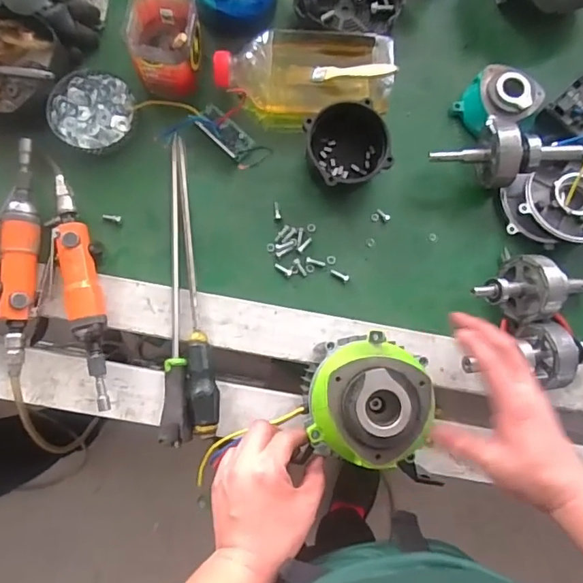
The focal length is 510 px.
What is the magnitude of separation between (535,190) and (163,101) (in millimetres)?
487

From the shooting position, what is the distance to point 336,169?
629 millimetres

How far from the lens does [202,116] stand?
62.7 centimetres

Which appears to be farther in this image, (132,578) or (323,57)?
(132,578)

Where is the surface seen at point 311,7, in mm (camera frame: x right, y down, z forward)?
(26, -364, 647)

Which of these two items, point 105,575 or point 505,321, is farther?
point 105,575

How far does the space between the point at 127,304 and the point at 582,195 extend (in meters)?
0.577

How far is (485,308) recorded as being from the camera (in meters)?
0.619

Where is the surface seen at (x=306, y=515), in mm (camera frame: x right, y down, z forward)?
(13, 199, 448)

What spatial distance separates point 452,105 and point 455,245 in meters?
0.188

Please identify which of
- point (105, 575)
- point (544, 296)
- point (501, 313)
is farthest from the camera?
point (105, 575)

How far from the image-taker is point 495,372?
0.425m

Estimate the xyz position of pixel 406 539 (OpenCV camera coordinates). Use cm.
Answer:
(10.5, 22.7, 46.2)

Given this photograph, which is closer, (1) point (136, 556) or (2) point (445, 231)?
(2) point (445, 231)

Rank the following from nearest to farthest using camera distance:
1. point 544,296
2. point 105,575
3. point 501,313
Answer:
point 544,296
point 501,313
point 105,575

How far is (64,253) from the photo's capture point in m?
0.578

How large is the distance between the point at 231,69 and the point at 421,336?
15.75 inches

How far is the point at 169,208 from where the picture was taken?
0.623m

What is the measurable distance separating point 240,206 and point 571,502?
0.458m

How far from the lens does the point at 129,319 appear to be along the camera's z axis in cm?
60.6

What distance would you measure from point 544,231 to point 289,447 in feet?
1.367

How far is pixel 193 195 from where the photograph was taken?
626 millimetres

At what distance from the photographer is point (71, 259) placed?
57.9cm
